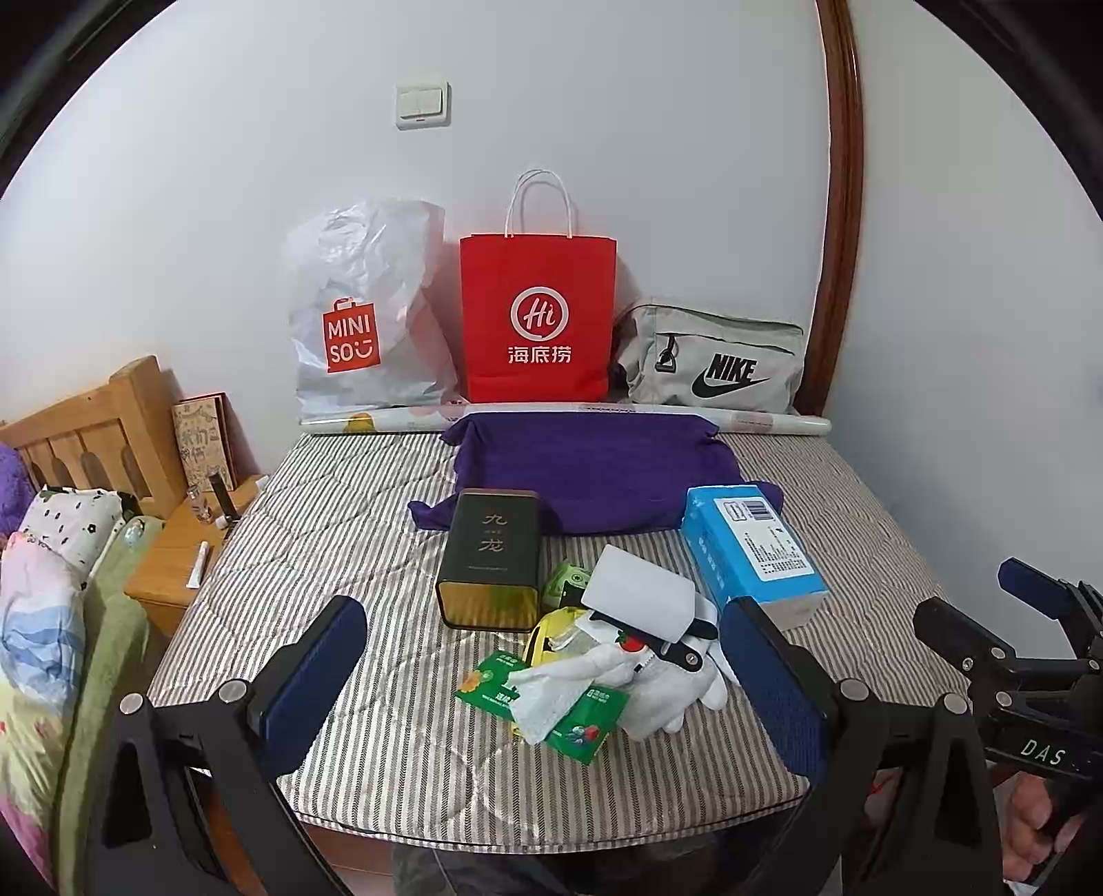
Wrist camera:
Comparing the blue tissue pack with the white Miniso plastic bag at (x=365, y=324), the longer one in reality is the white Miniso plastic bag.
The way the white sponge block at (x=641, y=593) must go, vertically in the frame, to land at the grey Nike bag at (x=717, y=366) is up.
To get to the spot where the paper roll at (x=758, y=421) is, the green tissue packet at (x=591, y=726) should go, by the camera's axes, 32.2 cm right, 25.2 cm up and 39.5 cm forward.
